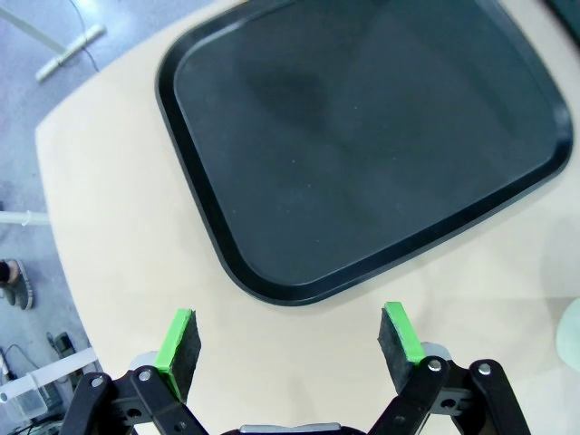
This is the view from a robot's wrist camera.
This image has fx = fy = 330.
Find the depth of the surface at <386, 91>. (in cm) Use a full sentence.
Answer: The distance from the camera to the surface at <386, 91> is 24.5 centimeters.
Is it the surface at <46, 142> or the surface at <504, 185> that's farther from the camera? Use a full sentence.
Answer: As for the surface at <46, 142> and the surface at <504, 185>, the farther away is the surface at <46, 142>.
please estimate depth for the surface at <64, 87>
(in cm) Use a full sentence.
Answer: The camera sees the surface at <64, 87> at a depth of 131.5 centimeters.
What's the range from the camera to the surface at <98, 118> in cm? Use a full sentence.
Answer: Seen from the camera, the surface at <98, 118> lies at a depth of 28.1 centimeters.
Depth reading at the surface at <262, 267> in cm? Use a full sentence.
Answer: From the look of it, the surface at <262, 267> is 25.1 centimeters from the camera.
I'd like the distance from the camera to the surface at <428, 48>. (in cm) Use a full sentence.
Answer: Looking through the camera, the surface at <428, 48> is about 24.2 centimeters away.
